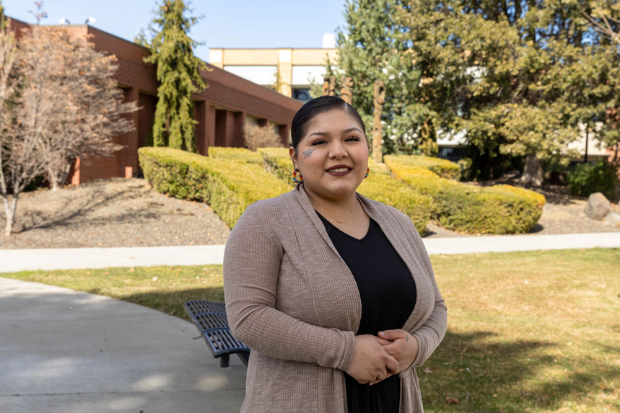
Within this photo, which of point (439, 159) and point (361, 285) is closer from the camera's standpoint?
point (361, 285)

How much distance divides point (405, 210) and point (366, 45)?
14027 millimetres

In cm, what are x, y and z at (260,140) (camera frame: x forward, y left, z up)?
(2701, 227, 308)

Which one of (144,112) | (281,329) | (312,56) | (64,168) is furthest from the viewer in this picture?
(312,56)

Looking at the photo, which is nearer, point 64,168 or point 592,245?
point 592,245

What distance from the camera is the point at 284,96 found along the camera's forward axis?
1307 inches

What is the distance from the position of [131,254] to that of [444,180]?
9.21 meters

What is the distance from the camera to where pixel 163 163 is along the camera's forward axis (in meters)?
15.1

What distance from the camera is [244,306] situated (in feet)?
5.67

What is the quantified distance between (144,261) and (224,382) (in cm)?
570

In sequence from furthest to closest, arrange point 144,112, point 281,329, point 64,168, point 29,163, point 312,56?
point 312,56 → point 144,112 → point 64,168 → point 29,163 → point 281,329

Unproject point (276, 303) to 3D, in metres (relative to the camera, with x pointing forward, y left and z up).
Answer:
(1.78, 0.10, -0.30)

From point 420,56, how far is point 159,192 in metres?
11.6

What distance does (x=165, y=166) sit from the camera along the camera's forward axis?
1507 cm

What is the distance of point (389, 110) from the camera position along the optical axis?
24.8 metres

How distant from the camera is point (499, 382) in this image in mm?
4276

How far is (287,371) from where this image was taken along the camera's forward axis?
1.77m

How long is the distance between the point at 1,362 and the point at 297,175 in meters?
3.49

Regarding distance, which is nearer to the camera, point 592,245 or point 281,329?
point 281,329

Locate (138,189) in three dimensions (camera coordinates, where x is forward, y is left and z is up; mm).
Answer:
(15875, 4660, 449)

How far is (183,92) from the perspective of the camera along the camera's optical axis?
20.1 m

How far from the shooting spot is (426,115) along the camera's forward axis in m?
22.9

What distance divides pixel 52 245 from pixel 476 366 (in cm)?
893
